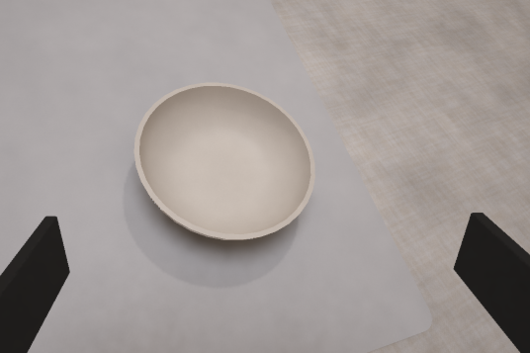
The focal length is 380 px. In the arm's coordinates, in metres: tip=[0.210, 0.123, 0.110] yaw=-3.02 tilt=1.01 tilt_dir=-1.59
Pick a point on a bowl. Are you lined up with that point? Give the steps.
Bowl: at (225, 161)
Going straight down, the gripper lands at: (194, 322)
Error right in the picture ~ 0.017 m
Error up in the picture ~ 0.105 m
Picture right, in the arm's axes = (cos(yaw), sin(yaw)) = (cos(-3.02), sin(-3.02)) = (-0.993, -0.121)
Picture up, in the arm's axes = (-sin(yaw), cos(yaw)) = (0.121, -0.993)
Move = error right * picture right + error up * picture up = 0.017 * (-0.993, -0.121) + 0.105 * (0.121, -0.993) = (-0.004, -0.106) m
Target = tip + move = (0.210, 0.123) + (-0.004, -0.106) = (0.206, 0.017) m
Distance to move = sqrt((-0.004)**2 + (-0.106)**2) = 0.106 m
Lined up (within 0.02 m)? 0.106 >= 0.02, so no
